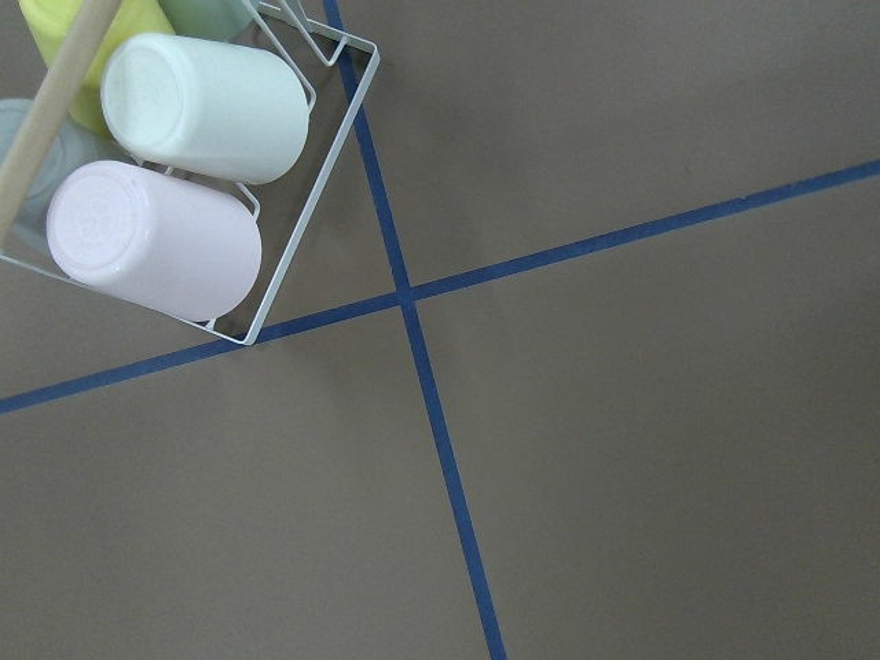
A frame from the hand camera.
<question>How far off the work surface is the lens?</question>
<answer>426 millimetres</answer>
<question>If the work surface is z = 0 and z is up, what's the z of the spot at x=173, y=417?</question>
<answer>0 millimetres</answer>
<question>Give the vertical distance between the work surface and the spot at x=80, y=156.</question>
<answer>145 millimetres</answer>
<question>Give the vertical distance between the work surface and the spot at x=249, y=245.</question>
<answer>98 millimetres</answer>
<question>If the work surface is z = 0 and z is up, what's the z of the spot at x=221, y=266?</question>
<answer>115 millimetres</answer>
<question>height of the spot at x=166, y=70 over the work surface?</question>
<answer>162 millimetres</answer>
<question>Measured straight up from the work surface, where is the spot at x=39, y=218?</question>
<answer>148 millimetres</answer>
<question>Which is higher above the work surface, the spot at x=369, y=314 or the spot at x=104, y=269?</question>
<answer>the spot at x=104, y=269</answer>
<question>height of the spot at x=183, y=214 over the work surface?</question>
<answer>144 millimetres</answer>
